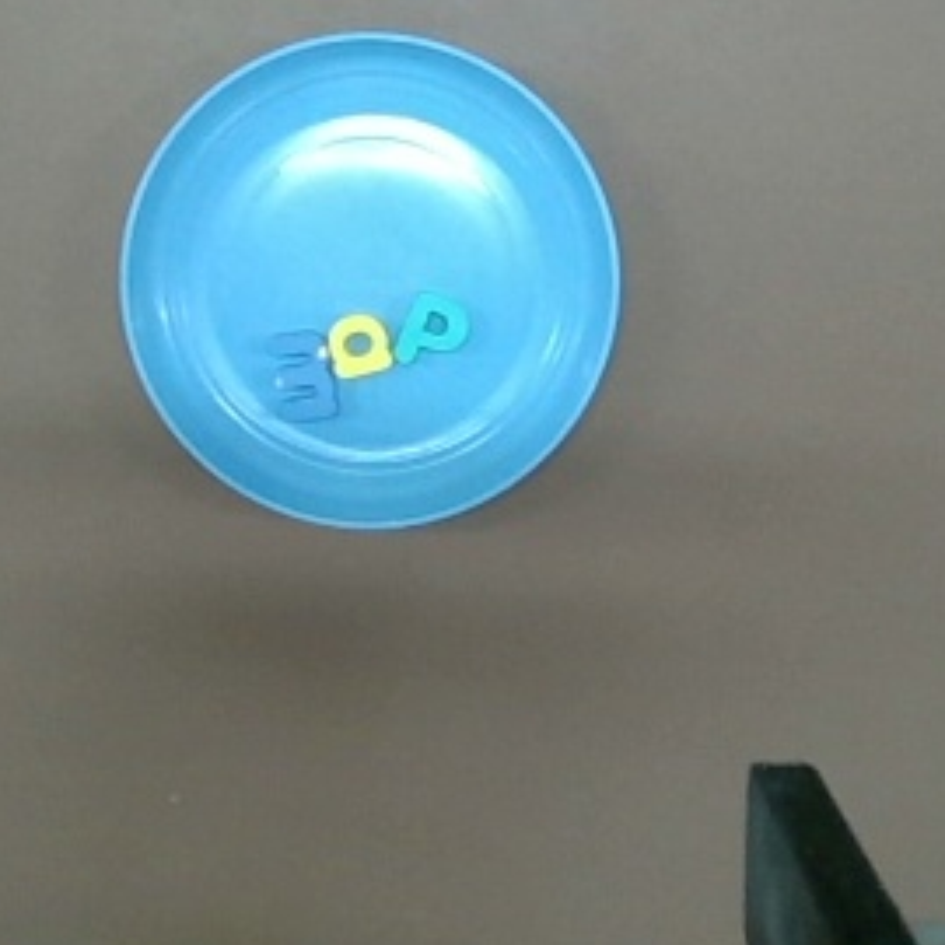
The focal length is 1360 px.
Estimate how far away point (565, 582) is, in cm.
57.4
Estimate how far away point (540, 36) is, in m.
0.554
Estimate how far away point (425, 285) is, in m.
0.557
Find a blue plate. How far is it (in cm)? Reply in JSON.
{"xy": [369, 239], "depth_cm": 55.6}
